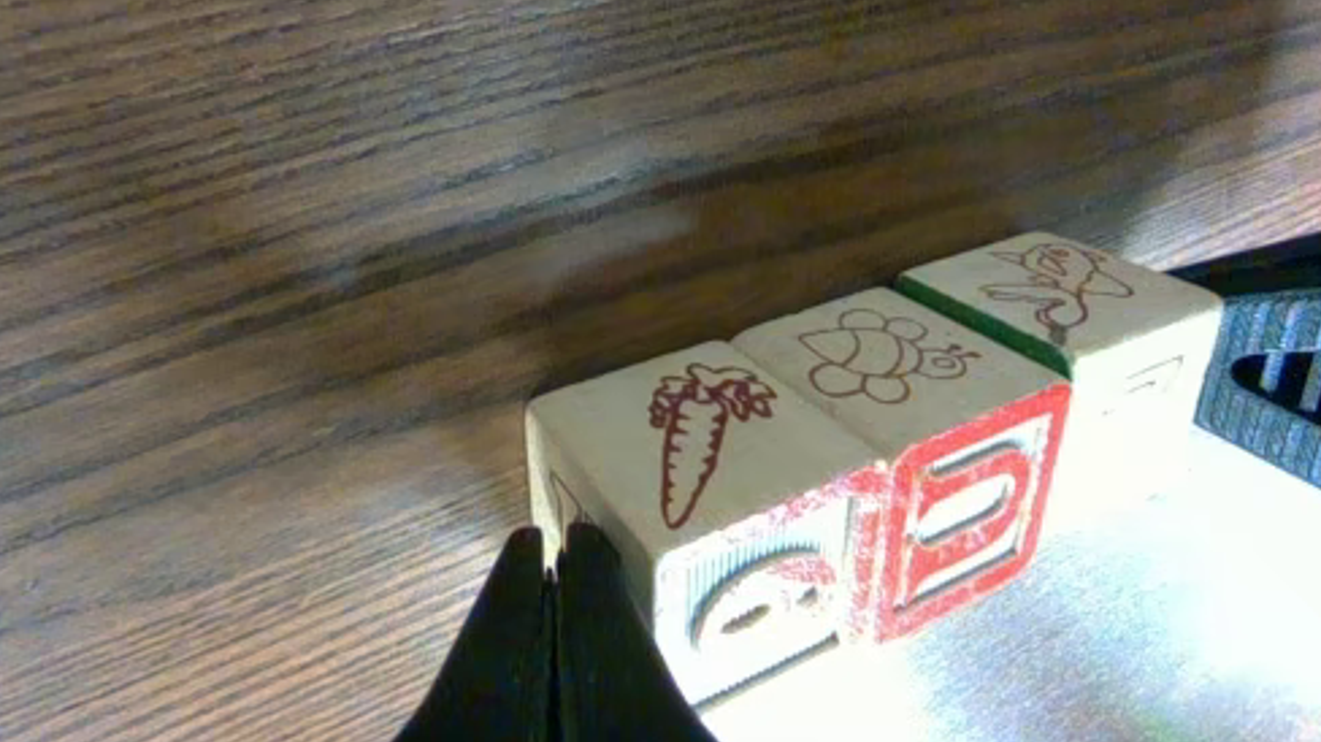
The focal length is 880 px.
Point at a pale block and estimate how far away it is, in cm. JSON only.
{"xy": [1097, 315], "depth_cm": 11.7}
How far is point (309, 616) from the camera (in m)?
0.108
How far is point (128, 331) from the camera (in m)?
0.087
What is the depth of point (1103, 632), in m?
0.214
